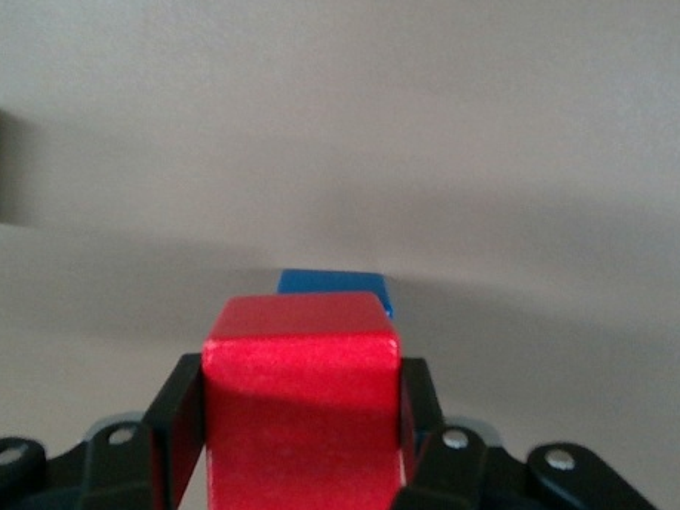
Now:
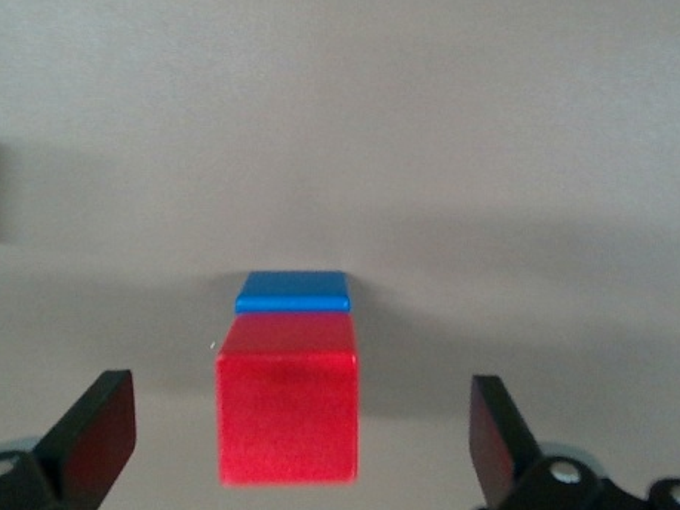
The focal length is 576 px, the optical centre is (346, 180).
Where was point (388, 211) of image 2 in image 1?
[432, 212]
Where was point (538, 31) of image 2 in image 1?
[603, 29]
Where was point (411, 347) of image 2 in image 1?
[447, 353]
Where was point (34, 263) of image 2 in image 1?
[60, 248]
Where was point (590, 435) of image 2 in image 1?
[626, 451]
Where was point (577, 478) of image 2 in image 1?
on the gripper
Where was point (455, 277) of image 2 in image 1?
[498, 284]
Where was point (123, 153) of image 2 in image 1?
[157, 138]
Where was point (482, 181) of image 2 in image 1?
[532, 185]
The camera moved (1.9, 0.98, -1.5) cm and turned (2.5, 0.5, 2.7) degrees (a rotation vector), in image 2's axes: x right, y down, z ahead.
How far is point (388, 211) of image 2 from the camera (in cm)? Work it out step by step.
Same point in image 1: (432, 212)
Lens distortion: small
Corrected for the turn = (432, 212) rotated by (-2.5, -0.5, -2.7) degrees = (429, 233)
Parallax in x = 429 - 388 = 41 px
Pixels from centre = 429 - 346 = 83 px
Depth = (focal length * move right - pixels from centre * move ahead) / parallax = (576 * 1.9 - 83 * (-1.5)) / 41 = (1094.4 - (-124.5)) / 41 = 1218.9 / 41 = 29.7 cm
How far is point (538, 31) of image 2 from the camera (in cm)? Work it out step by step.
Same point in image 1: (603, 29)
Lens distortion: small
Corrected for the turn = (603, 29) rotated by (-2.5, -0.5, -2.7) degrees = (588, 44)
Parallax in x = 588 - 538 = 50 px
Pixels from centre = 588 - 346 = 242 px
Depth = (focal length * move right - pixels from centre * move ahead) / parallax = (576 * 1.9 - 242 * (-1.5)) / 50 = (1094.4 - (-363)) / 50 = 1457.4 / 50 = 29.1 cm
